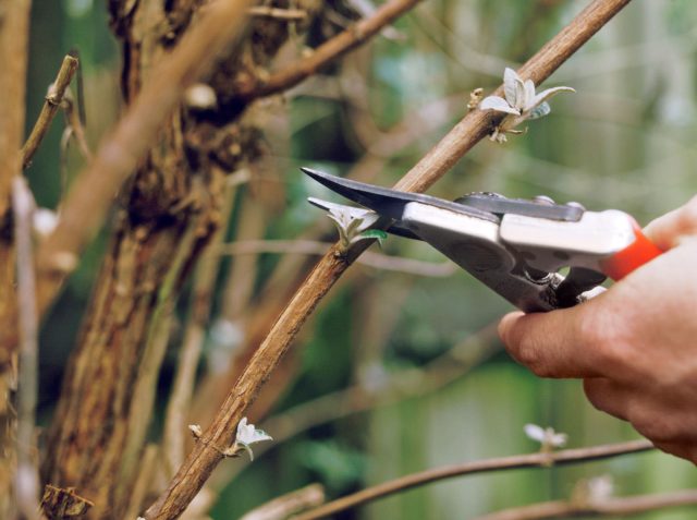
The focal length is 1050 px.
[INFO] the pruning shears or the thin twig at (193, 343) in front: The pruning shears
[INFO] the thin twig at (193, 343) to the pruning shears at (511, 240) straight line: 30.0 cm
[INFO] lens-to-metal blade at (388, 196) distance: 39.1 cm
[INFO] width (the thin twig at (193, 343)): 1.2 cm
